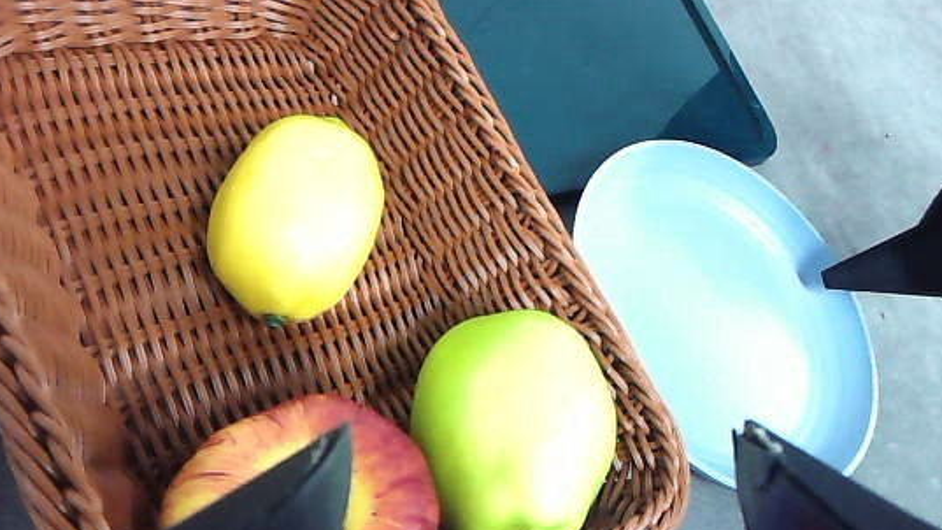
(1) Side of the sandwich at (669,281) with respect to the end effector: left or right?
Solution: Sandwich not visible
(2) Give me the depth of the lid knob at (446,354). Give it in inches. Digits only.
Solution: Lid knob not found
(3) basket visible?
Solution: Yes
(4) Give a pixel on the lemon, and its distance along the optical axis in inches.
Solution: (293,214), 10.2 inches
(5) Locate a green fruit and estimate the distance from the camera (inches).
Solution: (514,430), 9.6 inches
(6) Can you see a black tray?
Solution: Yes
